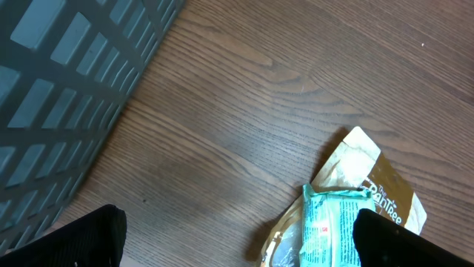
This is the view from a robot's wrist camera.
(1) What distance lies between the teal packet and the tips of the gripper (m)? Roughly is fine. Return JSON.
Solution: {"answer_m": 0.19}
